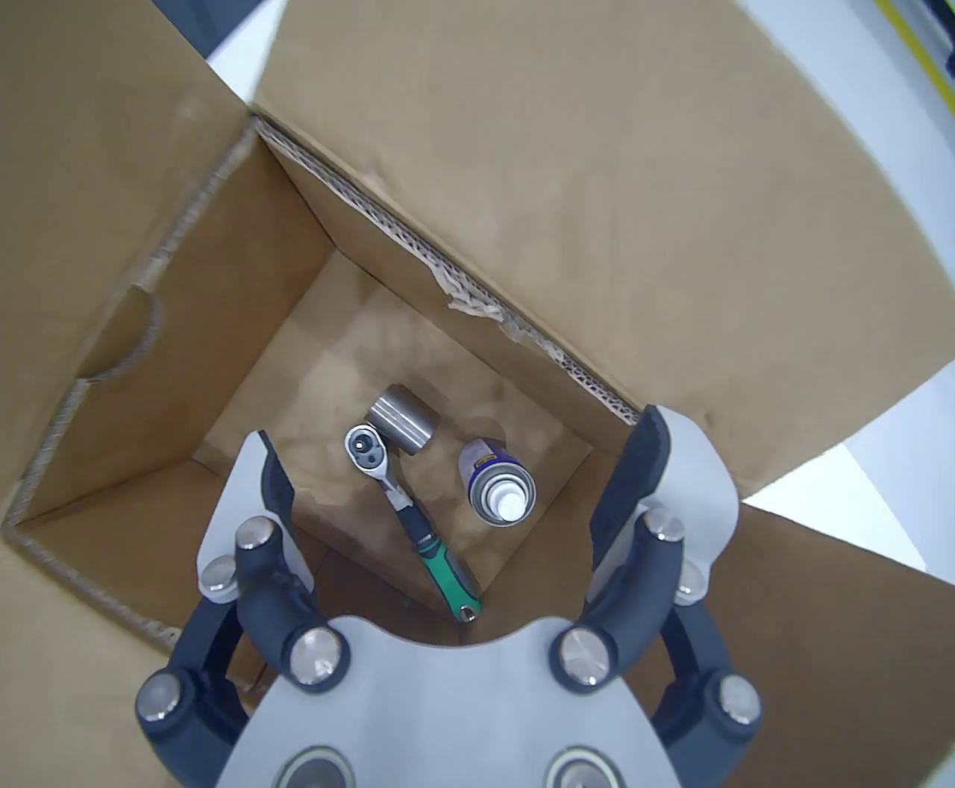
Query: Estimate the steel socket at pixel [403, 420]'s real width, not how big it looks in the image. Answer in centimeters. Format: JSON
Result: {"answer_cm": 5.2}
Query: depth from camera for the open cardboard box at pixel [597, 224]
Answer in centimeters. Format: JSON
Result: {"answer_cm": 14.2}
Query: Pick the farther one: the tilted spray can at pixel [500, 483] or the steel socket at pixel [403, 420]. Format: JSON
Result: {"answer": "steel socket"}
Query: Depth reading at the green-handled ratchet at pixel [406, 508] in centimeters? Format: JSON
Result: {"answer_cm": 30.5}
